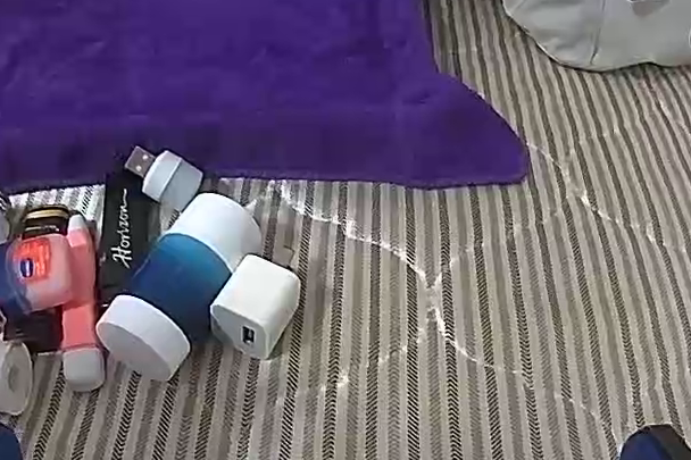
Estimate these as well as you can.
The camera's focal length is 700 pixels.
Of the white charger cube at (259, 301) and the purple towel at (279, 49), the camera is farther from the purple towel.
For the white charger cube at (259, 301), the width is 0.03 m.
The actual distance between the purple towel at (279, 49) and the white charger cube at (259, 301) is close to 0.20 m.
